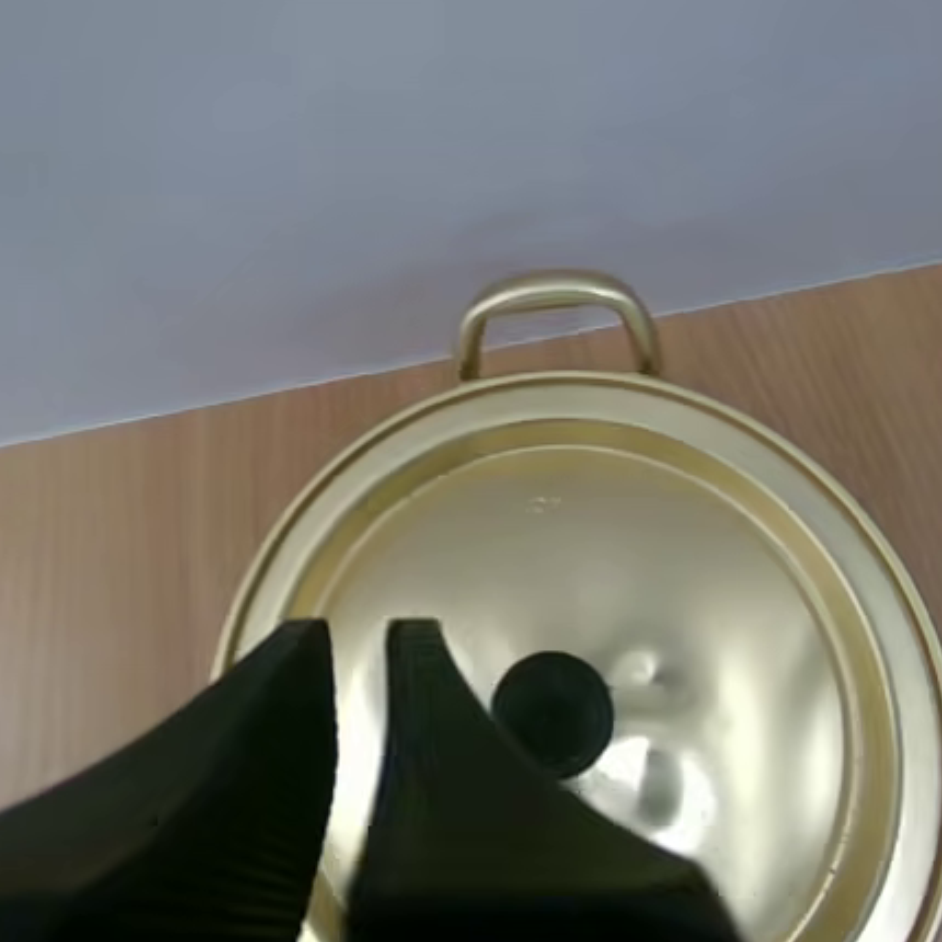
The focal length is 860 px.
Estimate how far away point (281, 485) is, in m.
0.307
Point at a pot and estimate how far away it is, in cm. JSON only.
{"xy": [605, 518], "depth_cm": 21.3}
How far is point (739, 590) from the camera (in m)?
0.202
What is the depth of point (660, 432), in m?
0.211
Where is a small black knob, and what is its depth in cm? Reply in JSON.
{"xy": [553, 702], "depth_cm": 18.6}
